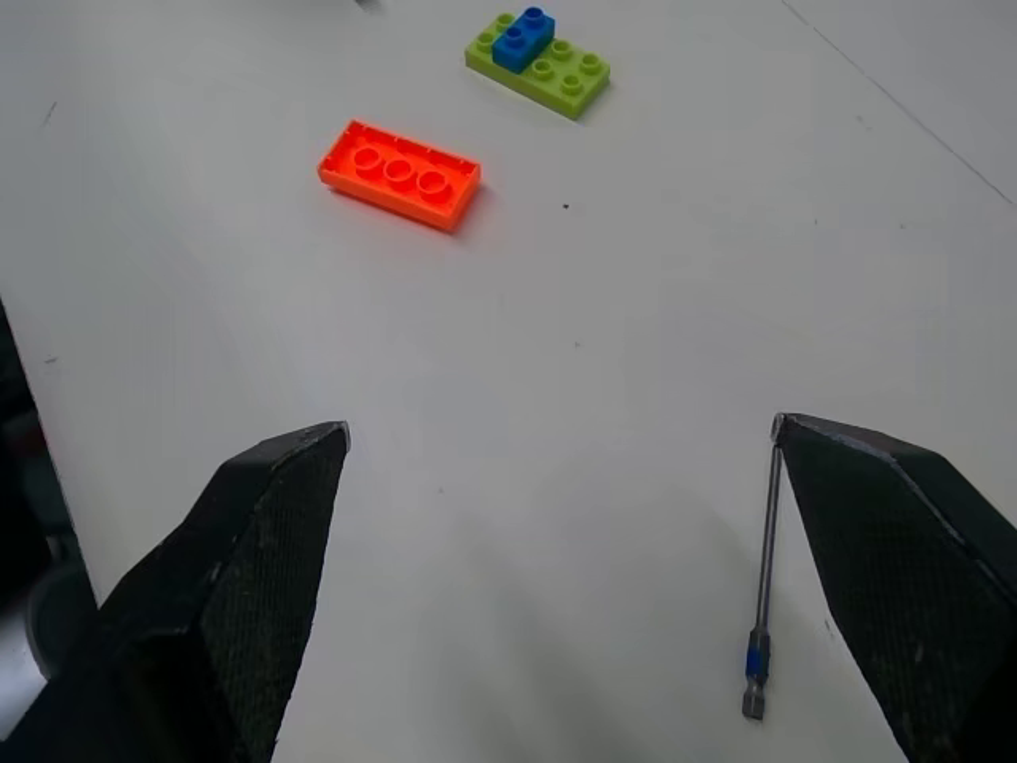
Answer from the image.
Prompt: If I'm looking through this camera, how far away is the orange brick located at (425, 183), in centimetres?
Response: 26.1

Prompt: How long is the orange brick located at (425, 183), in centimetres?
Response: 6.4

